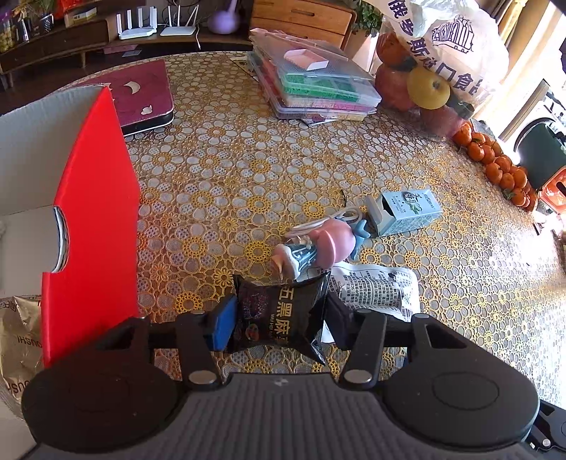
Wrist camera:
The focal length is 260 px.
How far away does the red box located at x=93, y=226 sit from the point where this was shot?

about 10.7 cm

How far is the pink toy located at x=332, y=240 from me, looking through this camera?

about 17.8 cm

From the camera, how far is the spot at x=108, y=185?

about 12.8 cm

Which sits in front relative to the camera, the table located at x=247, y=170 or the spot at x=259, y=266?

the spot at x=259, y=266

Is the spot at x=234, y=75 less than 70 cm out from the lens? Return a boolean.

true

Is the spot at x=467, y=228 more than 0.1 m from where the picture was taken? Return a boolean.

true

